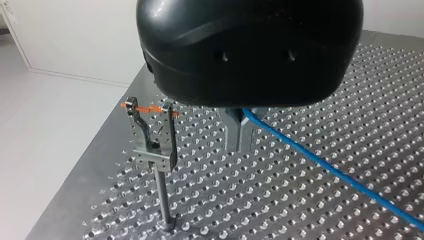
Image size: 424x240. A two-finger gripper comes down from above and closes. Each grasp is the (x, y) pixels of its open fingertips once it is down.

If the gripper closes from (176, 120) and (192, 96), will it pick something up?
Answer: No

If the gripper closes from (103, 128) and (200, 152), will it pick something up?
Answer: Yes

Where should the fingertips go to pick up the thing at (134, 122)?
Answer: [[104, 125], [206, 144]]

